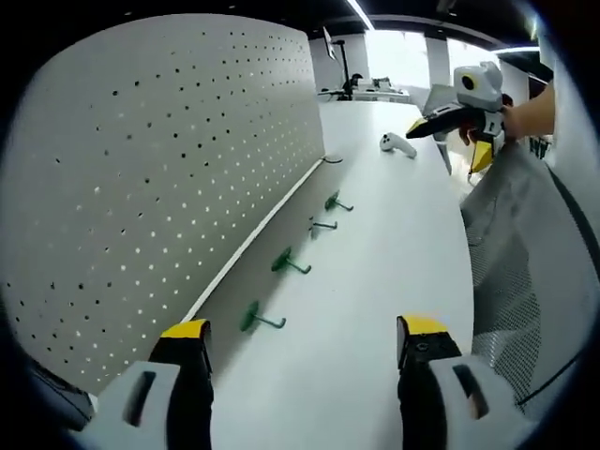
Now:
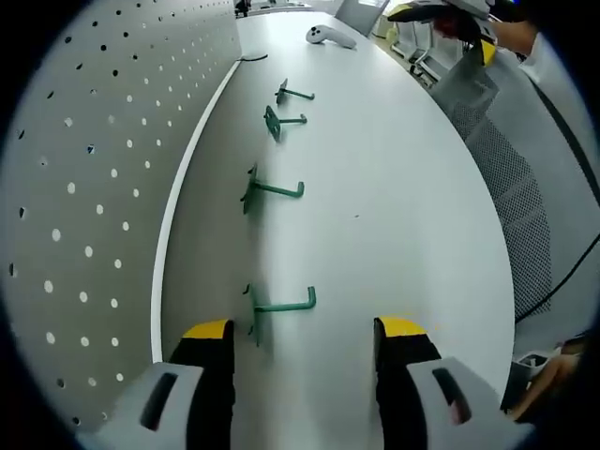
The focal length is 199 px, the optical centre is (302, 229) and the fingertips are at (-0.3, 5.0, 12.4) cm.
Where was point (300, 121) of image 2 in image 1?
[331, 227]
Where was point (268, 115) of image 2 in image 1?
[313, 218]
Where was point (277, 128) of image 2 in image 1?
[312, 229]
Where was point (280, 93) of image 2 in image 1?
[330, 201]
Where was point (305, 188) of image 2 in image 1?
[311, 270]
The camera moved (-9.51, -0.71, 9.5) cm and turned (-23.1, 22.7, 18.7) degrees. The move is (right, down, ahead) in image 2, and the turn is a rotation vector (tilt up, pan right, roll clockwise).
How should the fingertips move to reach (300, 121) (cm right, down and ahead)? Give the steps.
Match in image 1: (331, 227)
Lens distortion: large, but it has little effect on this depth
Without the rotation = (331, 227) rotated by (23.1, -22.7, -18.7) degrees = (233, 144)
Parallax in x = 233 - 300 = -67 px
Pixels from centre = 233 - 302 = -69 px
Depth = (focal length × move right - pixels from centre × move ahead) / parallax = (199 × (-9.51) - (-69) × 9.5) / (-67) = (-1892.49 - (-655.5)) / (-67) = -1236.99 / (-67) = 18.5 cm
Right of the camera ≈ -0.2 cm
Down from the camera ≈ -11.2 cm
Offset = (right, down, depth) - fingertips = (-0.2, -11.2, 18.5) - (-0.3, 5.0, 12.4) = (0.1, -16.2, 6.1) cm
Would the fingertips close on that exact spot? no
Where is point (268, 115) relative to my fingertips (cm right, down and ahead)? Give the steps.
Match in image 1: (313, 218)
Lens distortion: too large to triangulate
Depth by eye ≈ 17.3 cm
Right of the camera ≈ -3.4 cm
Down from the camera ≈ -11.3 cm
Offset = (right, down, depth) - fingertips = (-3.4, -11.3, 17.3) - (-0.3, 5.0, 12.4) = (-3.1, -16.3, 4.9) cm
Would the fingertips close on that exact spot? no
